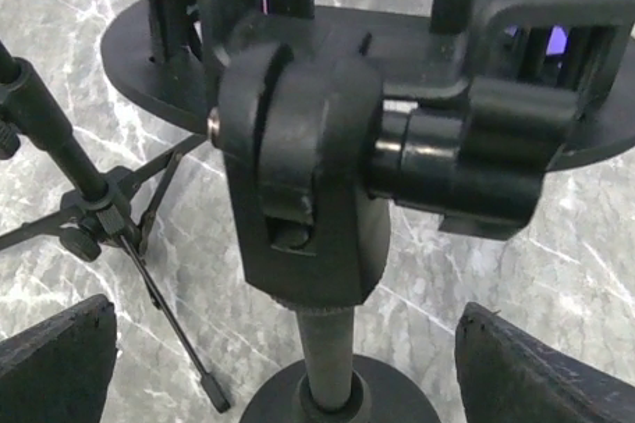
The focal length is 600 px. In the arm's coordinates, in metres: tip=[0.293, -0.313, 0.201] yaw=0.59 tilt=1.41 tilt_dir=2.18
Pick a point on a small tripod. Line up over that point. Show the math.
Small tripod: pixel (77, 203)
Going straight down, the gripper lands at: (285, 312)
Error right in the picture ≈ -0.128 m
Error up in the picture ≈ 0.111 m
Picture right, in the arm's axes = (cos(yaw), sin(yaw)) = (cos(0.59), sin(0.59)) = (0.831, 0.556)
Picture up, in the arm's axes = (-sin(yaw), cos(yaw)) = (-0.556, 0.831)
Move = error right × picture right + error up × picture up = -0.128 × (0.831, 0.556) + 0.111 × (-0.556, 0.831) = (-0.168, 0.021) m
Goal = tip + move = (0.293, -0.313) + (-0.168, 0.021) = (0.125, -0.292) m
Distance to move = √((-0.168)² + 0.021²) = 0.169 m
Lined up already (within 0.02 m)? 0.169 ≥ 0.02, so no
